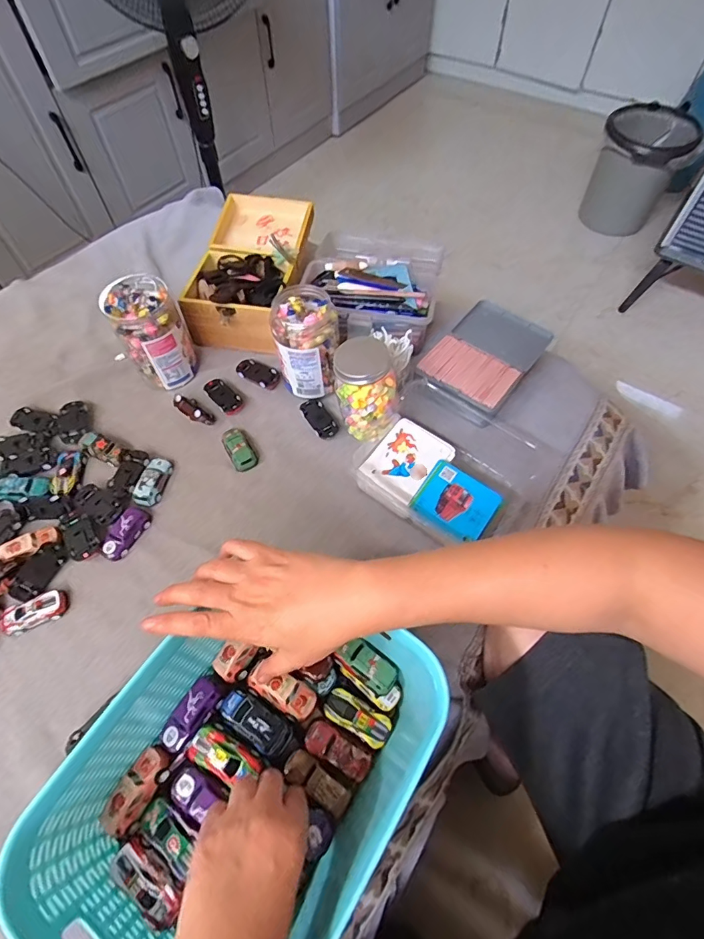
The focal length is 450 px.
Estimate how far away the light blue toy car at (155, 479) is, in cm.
55.3
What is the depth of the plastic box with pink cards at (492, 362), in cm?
62.9
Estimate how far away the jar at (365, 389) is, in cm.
53.8
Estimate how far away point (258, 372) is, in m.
0.633
